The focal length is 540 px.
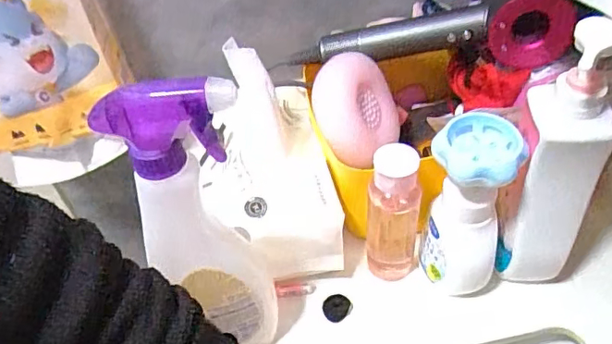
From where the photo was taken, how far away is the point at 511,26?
0.526 m

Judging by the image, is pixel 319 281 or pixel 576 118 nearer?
pixel 576 118

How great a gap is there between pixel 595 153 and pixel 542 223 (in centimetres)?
8.6

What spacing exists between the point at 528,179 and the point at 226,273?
10.01 inches

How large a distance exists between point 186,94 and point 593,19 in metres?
0.287

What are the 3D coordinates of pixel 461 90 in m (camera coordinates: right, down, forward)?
(0.181, -0.095, 0.624)

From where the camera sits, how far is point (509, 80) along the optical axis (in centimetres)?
53.6

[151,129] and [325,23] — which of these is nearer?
[151,129]

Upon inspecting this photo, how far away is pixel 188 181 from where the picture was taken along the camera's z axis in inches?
13.56

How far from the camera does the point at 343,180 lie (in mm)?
569

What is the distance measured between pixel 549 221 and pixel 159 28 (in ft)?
1.448

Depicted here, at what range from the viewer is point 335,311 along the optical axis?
1.721 ft

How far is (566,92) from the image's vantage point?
0.401m

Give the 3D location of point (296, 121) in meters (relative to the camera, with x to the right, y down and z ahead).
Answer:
(-0.011, -0.055, 0.584)

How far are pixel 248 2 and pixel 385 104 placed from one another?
8.15 inches

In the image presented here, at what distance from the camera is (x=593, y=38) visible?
0.364 m

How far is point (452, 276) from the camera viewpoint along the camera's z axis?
52.0cm

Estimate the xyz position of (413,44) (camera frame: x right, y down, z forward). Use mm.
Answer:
(116, -136, 577)

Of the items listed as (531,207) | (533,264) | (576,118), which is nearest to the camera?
(576,118)

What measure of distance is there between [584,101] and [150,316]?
33.5cm

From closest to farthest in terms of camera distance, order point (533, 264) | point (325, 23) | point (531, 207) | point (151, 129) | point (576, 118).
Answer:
point (151, 129) < point (576, 118) < point (531, 207) < point (533, 264) < point (325, 23)

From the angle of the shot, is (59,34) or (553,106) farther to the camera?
(59,34)

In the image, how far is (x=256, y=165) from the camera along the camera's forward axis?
535mm
